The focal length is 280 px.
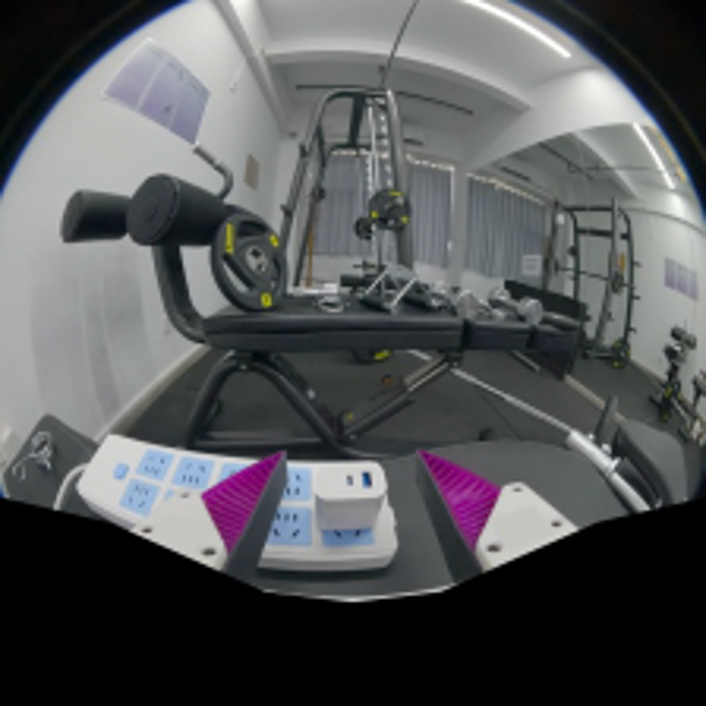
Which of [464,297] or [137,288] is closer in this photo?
[464,297]

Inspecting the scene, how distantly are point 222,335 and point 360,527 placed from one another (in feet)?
1.822

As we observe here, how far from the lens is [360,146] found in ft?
8.835

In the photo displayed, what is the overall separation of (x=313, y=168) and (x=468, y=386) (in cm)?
363.6

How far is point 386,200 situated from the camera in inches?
67.58

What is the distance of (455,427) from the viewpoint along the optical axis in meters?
1.259

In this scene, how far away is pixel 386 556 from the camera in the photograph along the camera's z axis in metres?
0.151

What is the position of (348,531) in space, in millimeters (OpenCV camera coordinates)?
(-4, 128, 167)

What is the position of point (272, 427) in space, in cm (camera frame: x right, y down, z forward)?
(-36.0, 33.5, 116.3)

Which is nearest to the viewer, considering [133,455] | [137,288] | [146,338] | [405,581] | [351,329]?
[405,581]

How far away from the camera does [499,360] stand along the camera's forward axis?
2219 mm

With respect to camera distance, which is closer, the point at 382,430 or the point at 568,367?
the point at 382,430

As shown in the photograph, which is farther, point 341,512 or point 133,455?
point 133,455

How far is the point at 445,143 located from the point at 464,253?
2.014 meters

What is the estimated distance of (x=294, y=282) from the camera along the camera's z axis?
3.346 meters

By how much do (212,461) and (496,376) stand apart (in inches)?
81.29

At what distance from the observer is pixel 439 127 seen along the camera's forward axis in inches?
126.60

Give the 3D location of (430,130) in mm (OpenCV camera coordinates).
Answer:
(1268, -3646, 3278)

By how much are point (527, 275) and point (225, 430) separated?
297.1cm

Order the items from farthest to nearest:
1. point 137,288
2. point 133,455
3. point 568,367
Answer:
point 568,367
point 137,288
point 133,455

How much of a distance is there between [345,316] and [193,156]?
5.250 ft

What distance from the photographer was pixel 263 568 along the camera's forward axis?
14.8 cm

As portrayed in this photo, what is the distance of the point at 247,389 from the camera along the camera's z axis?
57.44 inches
